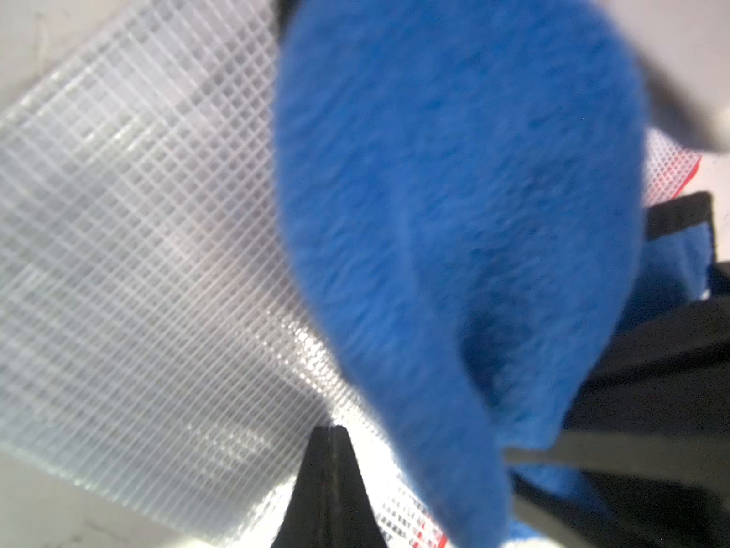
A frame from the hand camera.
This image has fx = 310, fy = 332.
depth to the surface at (x=153, y=370) (millimeters): 66
the document bag located at (x=91, y=238) observed depth (millimeters): 56
camera depth of the surface at (x=50, y=285) (millimeters): 55
the surface at (x=225, y=48) depth estimate (millimeters): 60
direct distance the surface at (x=198, y=149)–the document bag located at (x=91, y=238) (millimeters): 27
viewer distance to the surface at (x=148, y=35) (millimeters): 54
